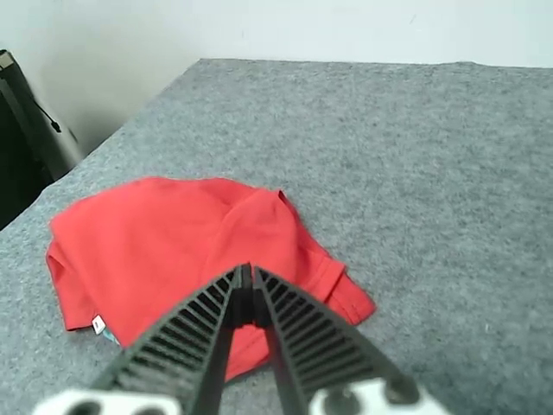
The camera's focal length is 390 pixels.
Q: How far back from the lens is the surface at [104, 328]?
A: Roughly 27.4 centimeters.
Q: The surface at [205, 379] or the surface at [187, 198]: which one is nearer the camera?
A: The surface at [205, 379].
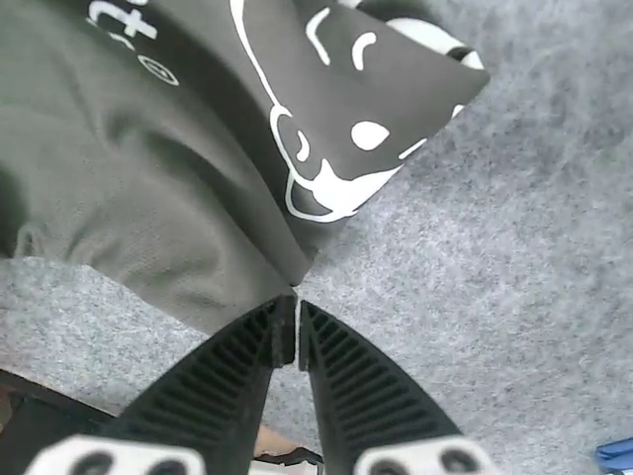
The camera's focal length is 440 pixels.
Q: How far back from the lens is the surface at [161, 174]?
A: Roughly 15.7 centimeters.
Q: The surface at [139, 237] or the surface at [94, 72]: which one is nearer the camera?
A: The surface at [94, 72].
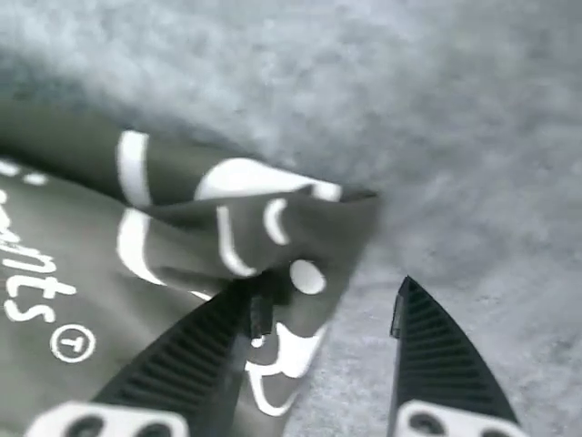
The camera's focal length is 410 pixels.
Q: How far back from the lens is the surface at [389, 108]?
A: Roughly 10.0 centimeters.
